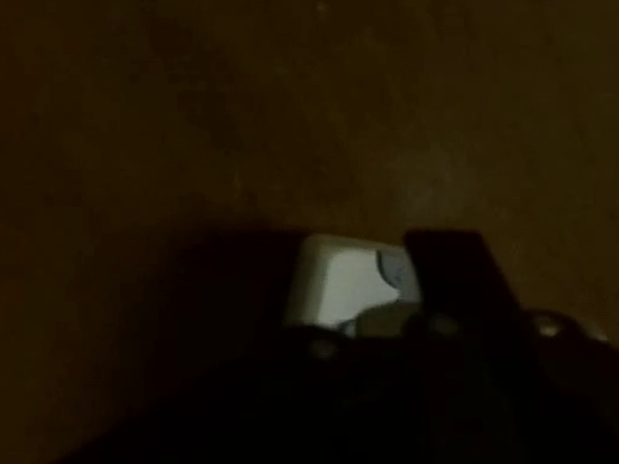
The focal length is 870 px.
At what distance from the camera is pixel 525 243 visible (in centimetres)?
23.6

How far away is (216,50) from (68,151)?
0.045 metres

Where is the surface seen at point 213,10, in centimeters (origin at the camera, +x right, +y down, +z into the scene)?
(-2.4, -5.5, 21.4)

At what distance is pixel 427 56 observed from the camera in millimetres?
222

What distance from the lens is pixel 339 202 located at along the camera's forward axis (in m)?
0.228

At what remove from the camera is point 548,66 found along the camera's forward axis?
8.91 inches

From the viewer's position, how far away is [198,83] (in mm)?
217

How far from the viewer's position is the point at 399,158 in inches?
8.95

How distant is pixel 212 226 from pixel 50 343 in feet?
0.172

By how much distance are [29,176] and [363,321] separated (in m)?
0.091

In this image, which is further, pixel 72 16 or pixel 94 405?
pixel 94 405

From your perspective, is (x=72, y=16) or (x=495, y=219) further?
(x=495, y=219)

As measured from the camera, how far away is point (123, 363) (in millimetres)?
231

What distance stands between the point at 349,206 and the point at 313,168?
0.046 ft

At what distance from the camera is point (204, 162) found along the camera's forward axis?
22.2 cm

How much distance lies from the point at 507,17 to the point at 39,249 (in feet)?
0.437

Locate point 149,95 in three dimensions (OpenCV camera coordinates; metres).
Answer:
(-0.040, -0.034, 0.217)

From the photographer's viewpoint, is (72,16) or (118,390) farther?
(118,390)

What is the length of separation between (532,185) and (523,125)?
0.016 meters

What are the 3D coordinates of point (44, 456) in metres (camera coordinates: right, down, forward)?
(-0.071, 0.060, 0.234)

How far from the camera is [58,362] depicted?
22.9 centimetres
